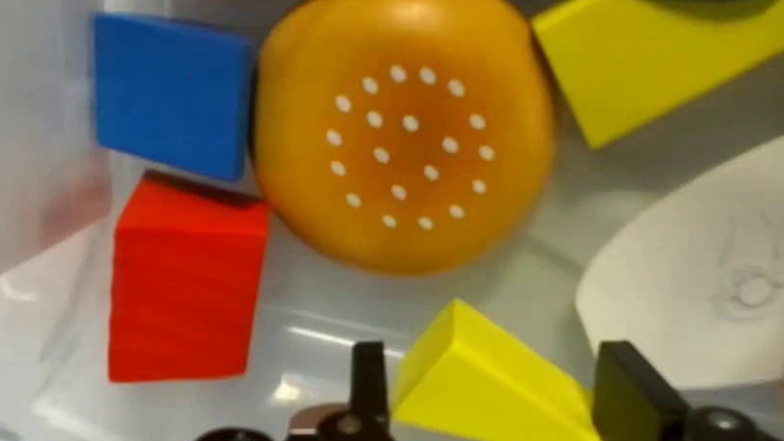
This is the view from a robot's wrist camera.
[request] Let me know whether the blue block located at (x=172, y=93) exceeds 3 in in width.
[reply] no
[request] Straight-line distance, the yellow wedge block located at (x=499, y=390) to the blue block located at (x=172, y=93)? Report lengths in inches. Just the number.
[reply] 3.9
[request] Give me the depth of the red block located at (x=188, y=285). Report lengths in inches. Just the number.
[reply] 7.0
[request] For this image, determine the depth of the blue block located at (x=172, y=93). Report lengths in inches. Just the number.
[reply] 6.4
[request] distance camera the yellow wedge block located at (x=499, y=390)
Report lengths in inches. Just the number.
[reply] 6.3
